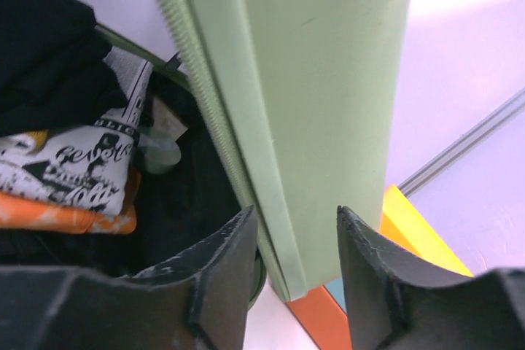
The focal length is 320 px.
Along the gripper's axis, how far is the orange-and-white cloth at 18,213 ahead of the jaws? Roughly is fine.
~2 inches
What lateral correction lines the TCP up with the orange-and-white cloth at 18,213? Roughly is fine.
Left 9 inches
